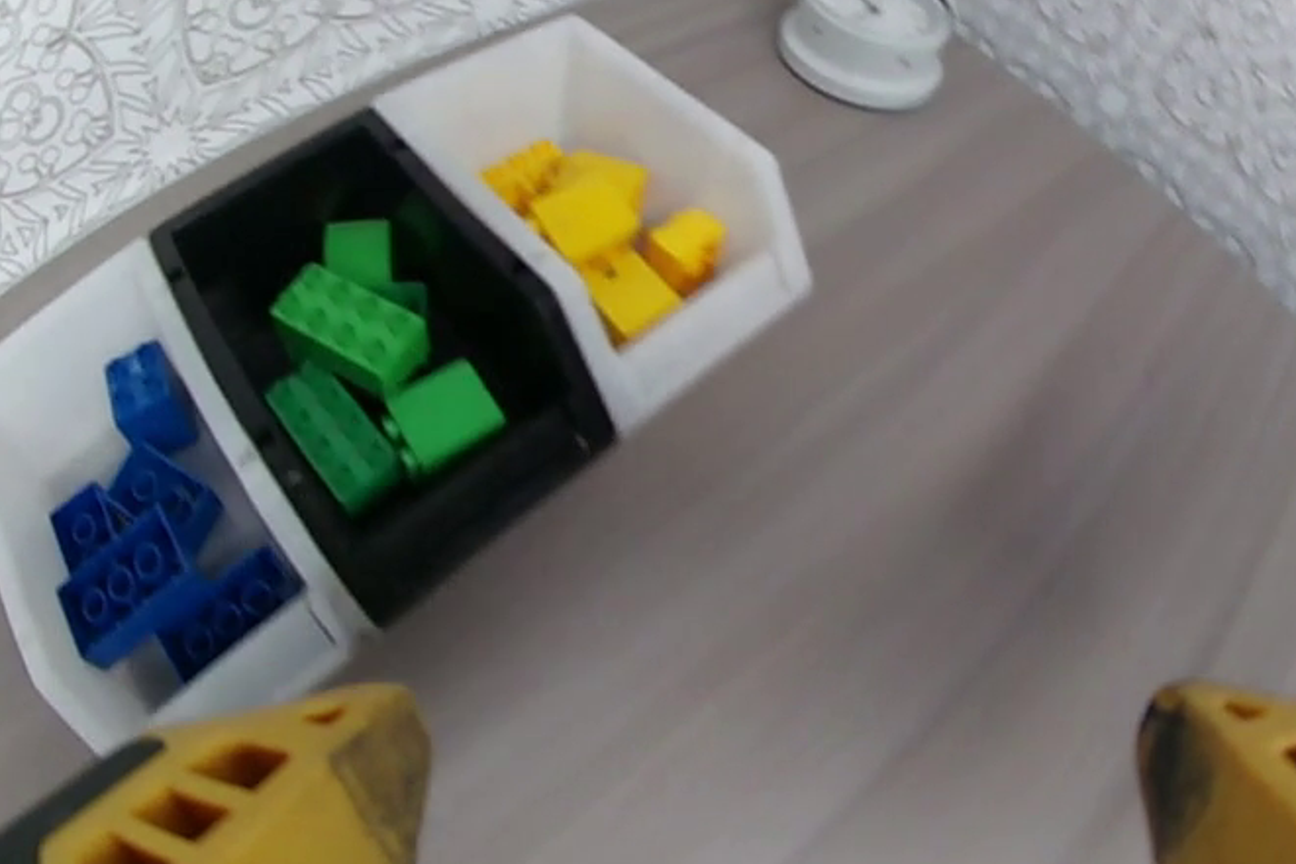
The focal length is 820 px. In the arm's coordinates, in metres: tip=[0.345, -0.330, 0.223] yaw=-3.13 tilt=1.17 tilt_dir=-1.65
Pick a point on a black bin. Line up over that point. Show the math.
Black bin: at (475, 537)
Going straight down, the gripper lands at: (642, 844)
Offset right in the image ≈ -0.069 m
Offset up in the image ≈ 0.101 m
Image right, in the arm's axes = (cos(yaw), sin(yaw)) = (cos(-3.13), sin(-3.13)) = (-1.000, -0.012)
Image up, in the arm's axes = (-sin(yaw), cos(yaw)) = (0.012, -1.000)
Move = offset right * image right + offset up * image up = -0.069 * (-1.000, -0.012) + 0.101 * (0.012, -1.000) = (0.070, -0.100) m
Goal = tip + move = (0.345, -0.330) + (0.070, -0.100) = (0.415, -0.430) m
Distance to move = sqrt(0.070^2 + (-0.100)^2) = 0.122 m
Lined up already (within 0.02 m)? 0.122 >= 0.02, so no
